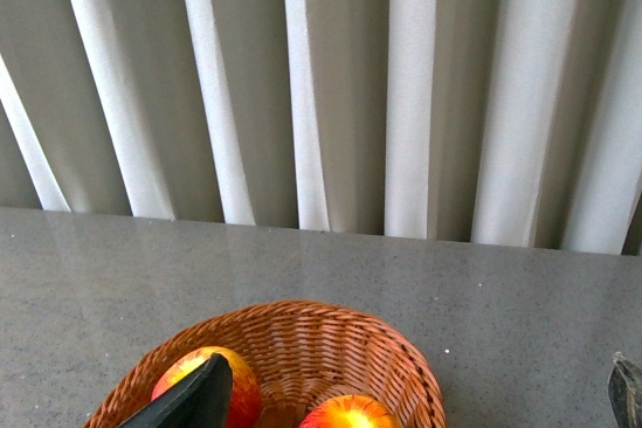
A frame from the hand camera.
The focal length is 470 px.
Q: Depth of the wicker basket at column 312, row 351 from the viewer, in centimeters?
A: ~42.0cm
Q: so is the wicker basket left of the tool tip or what
True or false?
A: True
